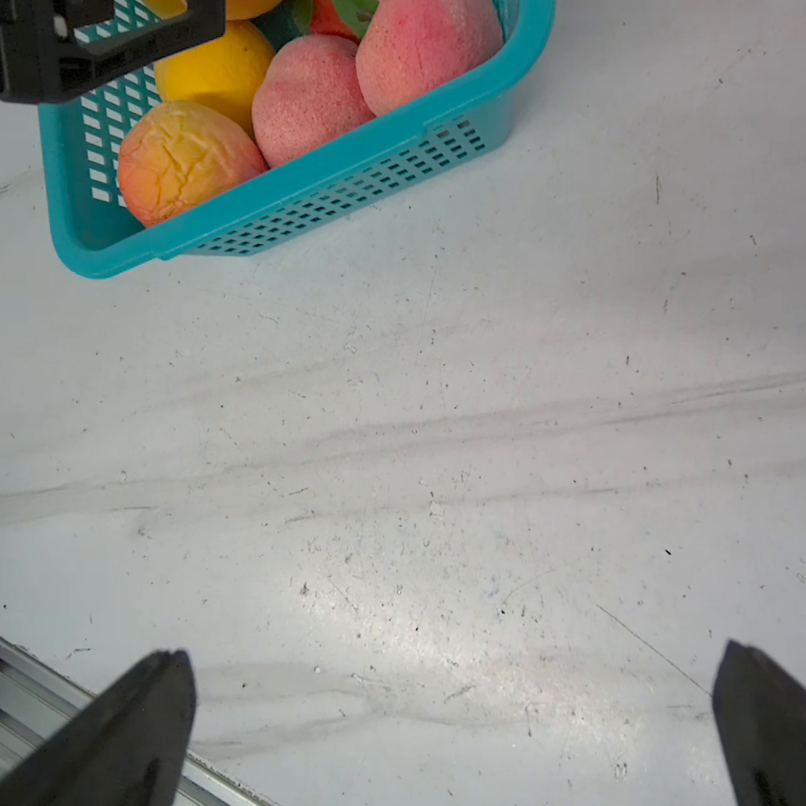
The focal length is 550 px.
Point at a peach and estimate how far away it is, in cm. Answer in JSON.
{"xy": [187, 153], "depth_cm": 27.3}
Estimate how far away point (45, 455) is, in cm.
40.7
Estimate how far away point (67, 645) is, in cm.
38.0
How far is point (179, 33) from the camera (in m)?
0.204
